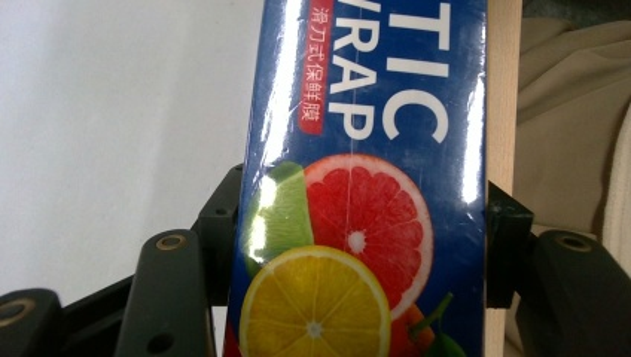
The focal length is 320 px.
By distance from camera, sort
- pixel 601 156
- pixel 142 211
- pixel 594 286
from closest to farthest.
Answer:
pixel 594 286, pixel 142 211, pixel 601 156

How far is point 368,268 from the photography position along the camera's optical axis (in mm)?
70

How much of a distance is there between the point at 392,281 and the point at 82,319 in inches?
2.48

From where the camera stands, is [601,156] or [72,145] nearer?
[72,145]

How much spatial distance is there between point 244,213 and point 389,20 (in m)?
0.058

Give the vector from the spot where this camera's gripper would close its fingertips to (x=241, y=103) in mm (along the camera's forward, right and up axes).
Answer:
(51, -47, 40)

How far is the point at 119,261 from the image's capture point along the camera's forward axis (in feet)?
0.485

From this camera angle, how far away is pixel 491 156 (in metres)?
0.184

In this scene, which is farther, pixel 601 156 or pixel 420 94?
pixel 601 156

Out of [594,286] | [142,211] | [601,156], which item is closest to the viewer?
[594,286]

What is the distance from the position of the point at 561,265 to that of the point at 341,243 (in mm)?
43

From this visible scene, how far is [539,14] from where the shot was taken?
294mm

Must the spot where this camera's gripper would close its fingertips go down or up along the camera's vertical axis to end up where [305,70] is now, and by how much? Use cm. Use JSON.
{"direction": "up", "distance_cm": 2.8}

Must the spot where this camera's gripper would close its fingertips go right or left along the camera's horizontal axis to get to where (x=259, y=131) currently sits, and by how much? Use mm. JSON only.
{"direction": "left", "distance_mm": 23}

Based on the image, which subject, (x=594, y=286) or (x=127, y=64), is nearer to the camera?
(x=594, y=286)

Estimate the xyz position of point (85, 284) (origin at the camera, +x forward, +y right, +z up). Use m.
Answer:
(0.145, -0.105, -0.048)

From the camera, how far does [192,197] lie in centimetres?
15.4

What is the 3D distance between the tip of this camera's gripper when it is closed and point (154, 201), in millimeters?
96

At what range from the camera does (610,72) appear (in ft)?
0.640

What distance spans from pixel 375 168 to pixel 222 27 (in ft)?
0.448

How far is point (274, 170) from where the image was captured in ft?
0.241

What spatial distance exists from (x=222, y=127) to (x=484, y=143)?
0.399 ft

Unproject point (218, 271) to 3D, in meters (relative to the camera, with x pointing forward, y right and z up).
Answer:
(0.076, -0.023, -0.022)

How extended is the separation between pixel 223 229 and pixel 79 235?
4.57 inches

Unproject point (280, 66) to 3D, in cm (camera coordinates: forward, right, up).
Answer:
(7.7, -0.8, 2.7)

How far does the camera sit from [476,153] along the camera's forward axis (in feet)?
0.244

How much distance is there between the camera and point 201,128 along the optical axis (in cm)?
15.9
